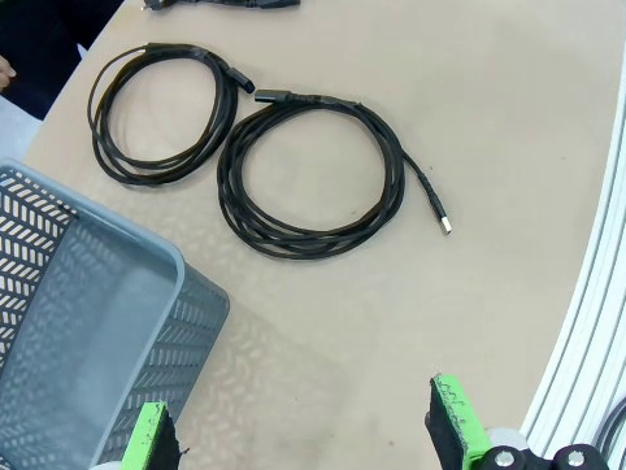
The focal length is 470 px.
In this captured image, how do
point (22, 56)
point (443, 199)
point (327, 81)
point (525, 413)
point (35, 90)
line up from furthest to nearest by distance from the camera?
point (35, 90) → point (22, 56) → point (327, 81) → point (443, 199) → point (525, 413)

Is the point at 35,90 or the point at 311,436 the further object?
the point at 35,90

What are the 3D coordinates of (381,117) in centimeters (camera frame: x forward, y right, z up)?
(43.7, 6.5, 11.2)

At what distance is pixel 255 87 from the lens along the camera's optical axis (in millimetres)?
458

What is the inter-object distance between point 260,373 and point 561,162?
0.347 metres

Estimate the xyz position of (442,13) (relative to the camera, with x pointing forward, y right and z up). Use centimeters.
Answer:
(47.4, 14.6, 24.7)

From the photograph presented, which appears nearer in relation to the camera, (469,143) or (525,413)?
(525,413)

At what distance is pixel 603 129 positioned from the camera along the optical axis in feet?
1.403

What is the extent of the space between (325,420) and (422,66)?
351 mm

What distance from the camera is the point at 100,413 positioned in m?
0.400

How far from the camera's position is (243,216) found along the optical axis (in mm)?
414

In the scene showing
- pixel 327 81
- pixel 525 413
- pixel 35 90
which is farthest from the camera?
pixel 35 90

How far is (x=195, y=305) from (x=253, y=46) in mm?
287

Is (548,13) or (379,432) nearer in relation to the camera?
(379,432)

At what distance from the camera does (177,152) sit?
45.1 centimetres

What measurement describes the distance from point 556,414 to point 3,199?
1.836 ft

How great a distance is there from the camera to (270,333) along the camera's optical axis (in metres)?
0.387

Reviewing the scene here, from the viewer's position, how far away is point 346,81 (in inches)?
17.82

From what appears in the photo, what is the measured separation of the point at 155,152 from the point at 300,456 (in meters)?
0.319

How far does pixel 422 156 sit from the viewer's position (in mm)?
426

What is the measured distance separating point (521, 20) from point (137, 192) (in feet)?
1.514

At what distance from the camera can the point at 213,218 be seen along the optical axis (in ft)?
1.378

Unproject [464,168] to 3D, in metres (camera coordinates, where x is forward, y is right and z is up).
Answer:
(0.421, 0.141, 0.063)
